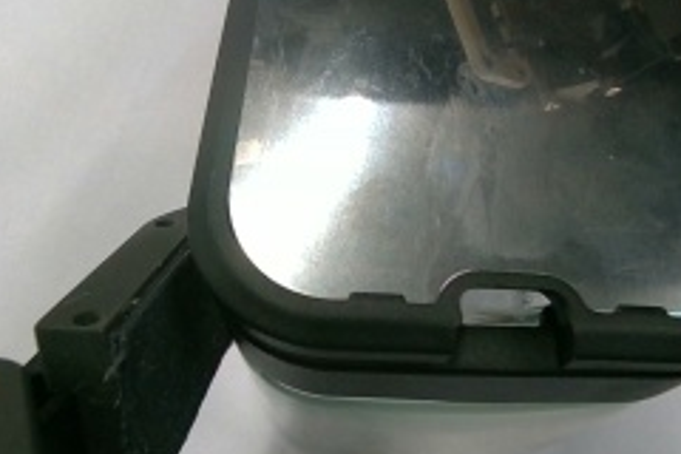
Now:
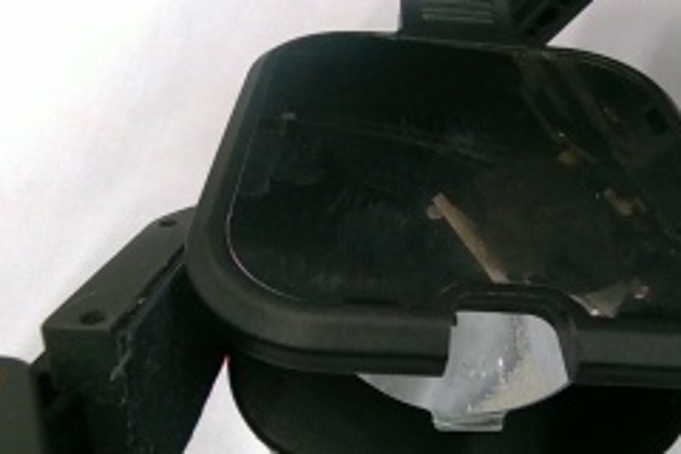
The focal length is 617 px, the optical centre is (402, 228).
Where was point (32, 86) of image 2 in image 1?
[2, 24]
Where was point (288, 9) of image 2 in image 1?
out of view
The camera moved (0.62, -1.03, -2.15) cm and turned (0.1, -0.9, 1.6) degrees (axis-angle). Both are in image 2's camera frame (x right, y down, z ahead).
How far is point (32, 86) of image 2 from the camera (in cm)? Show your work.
In image 1: (2, 24)
Lens distortion: small
Without the rotation = (2, 24) rotated by (-0.1, 0.9, -1.6) degrees = (10, 38)
Disparity in y = 38 − 86 = -48 px
Pixels from centre = 38 − 228 = -190 px
Depth = (focal length × move down − pixels from centre × move ahead) / disparity = (617 × (-1.03) − (-190) × (-2.15)) / (-48) = (-635.51 − 408.5) / (-48) = -1044.01 / (-48) = 21.8 cm
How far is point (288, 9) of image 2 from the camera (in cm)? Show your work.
In image 1: out of view, so can't triangulate
Estimated depth ≈ 23.8 cm
